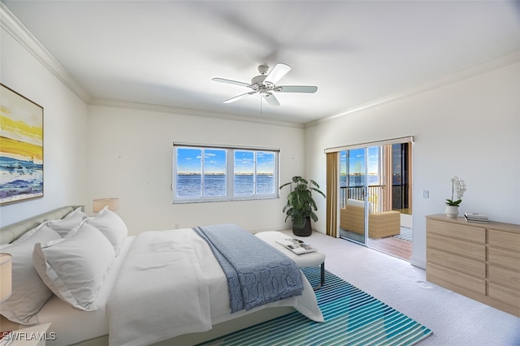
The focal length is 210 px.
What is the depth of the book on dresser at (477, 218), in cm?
241.8
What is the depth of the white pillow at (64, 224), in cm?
196.4
